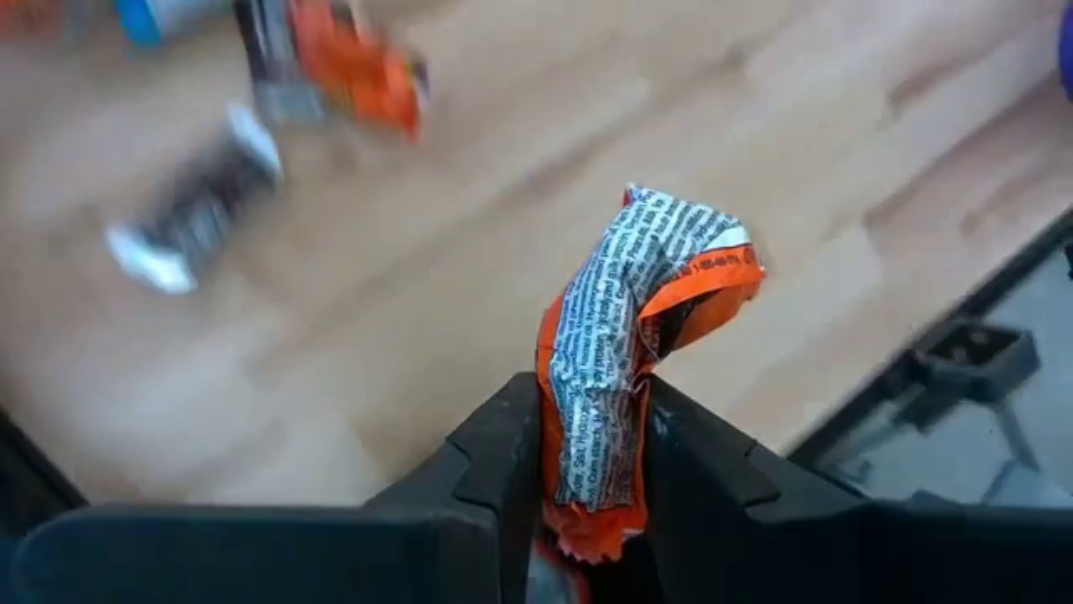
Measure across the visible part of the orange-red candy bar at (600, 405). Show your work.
Physical size ≈ 6.1 cm
Edges: (545, 521), (699, 204)
Apparent size = √((699 - 545)² + (521 - 204)²) = 352 px
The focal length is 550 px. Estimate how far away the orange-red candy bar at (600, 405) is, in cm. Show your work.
Depth = focal length · physical size / apparent size = 550 · 6.1 / 352 = 9.5 cm
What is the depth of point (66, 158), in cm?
22.4
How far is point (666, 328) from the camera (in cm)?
9.4
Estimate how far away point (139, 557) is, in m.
0.035
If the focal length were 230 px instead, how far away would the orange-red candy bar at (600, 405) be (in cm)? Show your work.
Depth = focal length · physical size / apparent size = 230 · 6.1 / 352 = 4.0 cm
